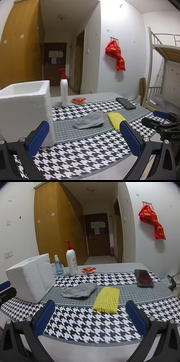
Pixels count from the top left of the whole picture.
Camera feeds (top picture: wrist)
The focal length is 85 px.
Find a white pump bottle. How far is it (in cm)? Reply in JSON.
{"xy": [64, 90], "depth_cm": 41.8}
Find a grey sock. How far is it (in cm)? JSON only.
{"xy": [89, 122], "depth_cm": 32.3}
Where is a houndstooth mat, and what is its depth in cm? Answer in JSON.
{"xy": [78, 152], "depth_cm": 20.0}
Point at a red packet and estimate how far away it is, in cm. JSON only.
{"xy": [78, 100], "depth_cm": 49.3}
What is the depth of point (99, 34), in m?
1.250
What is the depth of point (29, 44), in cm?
113.5
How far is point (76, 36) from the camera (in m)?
2.507
